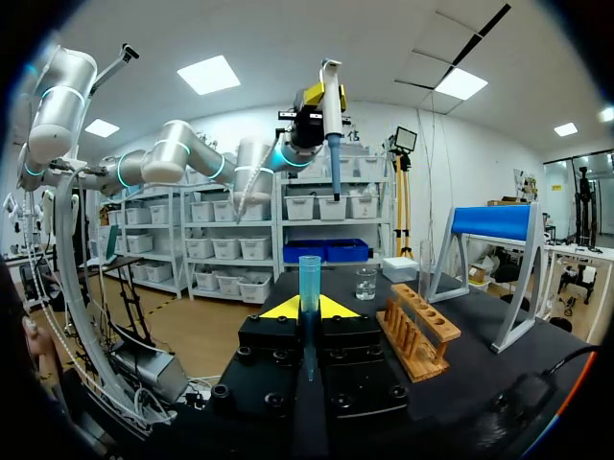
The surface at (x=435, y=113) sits 244.5 cm from the camera.
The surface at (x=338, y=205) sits 191.6 cm from the camera.
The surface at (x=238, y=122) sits 255.2 cm from the camera.
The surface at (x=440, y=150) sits 246.5 cm from the camera.
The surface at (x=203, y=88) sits 181.0 cm from the camera.
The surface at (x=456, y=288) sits 52.2 cm from the camera.
